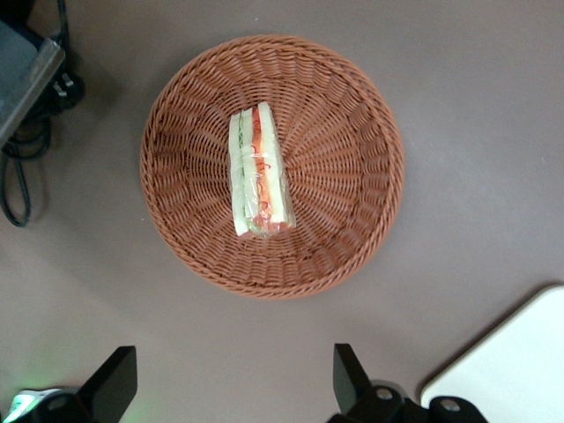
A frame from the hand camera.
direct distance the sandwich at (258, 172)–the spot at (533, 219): 13.6 inches
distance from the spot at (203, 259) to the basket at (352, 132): 9.3 inches
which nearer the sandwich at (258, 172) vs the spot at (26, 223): the sandwich at (258, 172)
